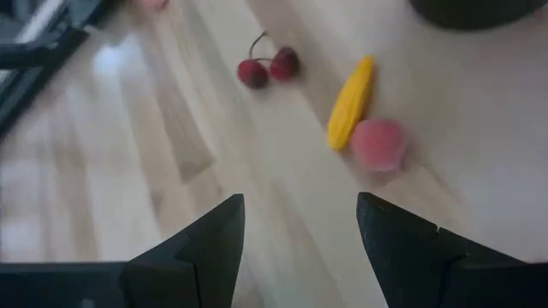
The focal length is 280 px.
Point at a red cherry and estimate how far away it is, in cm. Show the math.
Position in the image: (252, 71)
Edge pixels: (241, 62), (264, 86)
Size in the image = sqrt((264 - 241)^2 + (86 - 62)^2) = 33 px
True size: about 2.5 cm
Distance = focal length * true size / size in the image = 280 * 2.5 / 33 = 21.2 cm
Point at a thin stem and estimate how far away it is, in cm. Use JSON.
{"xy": [263, 34], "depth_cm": 23.1}
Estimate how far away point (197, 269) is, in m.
0.059
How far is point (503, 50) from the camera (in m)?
0.149
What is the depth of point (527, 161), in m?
0.136
